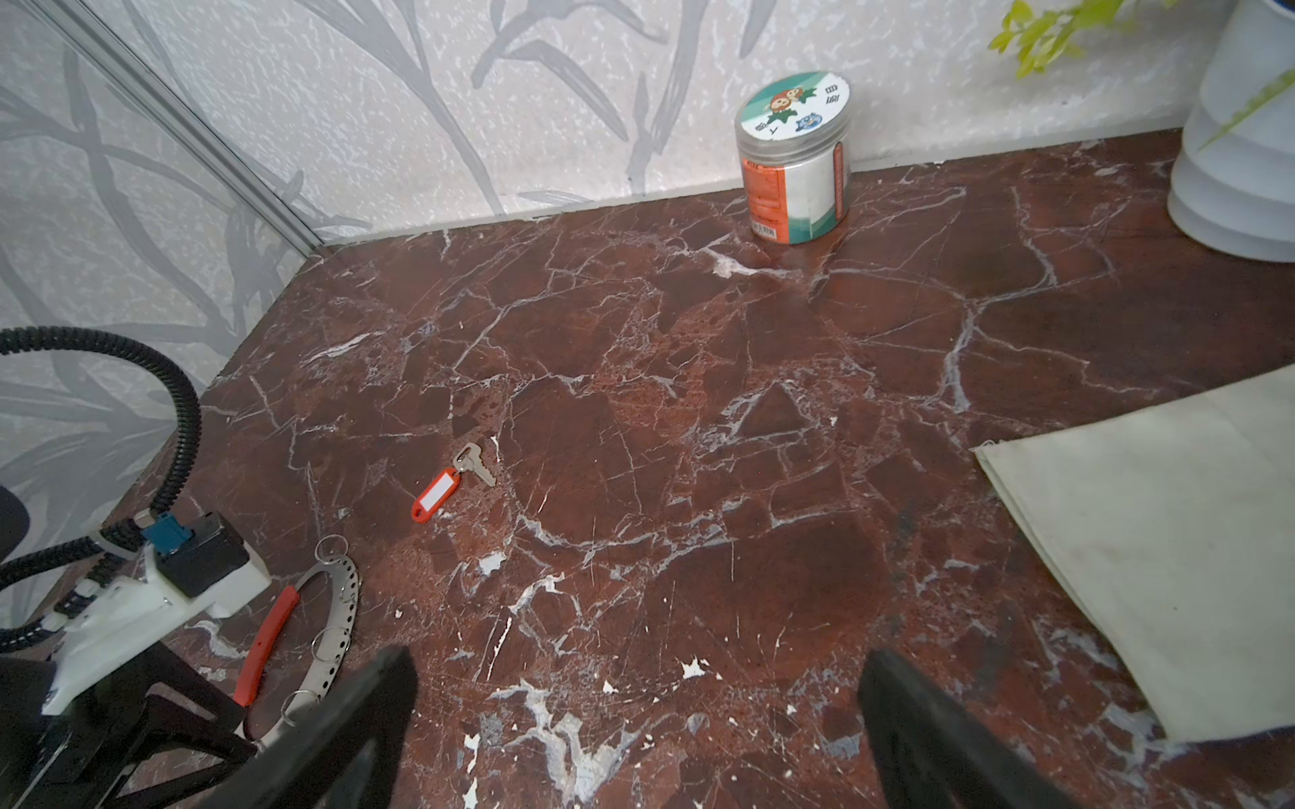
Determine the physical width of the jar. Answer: Something like 8 centimetres.
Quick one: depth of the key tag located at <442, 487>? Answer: Its depth is about 37 centimetres.
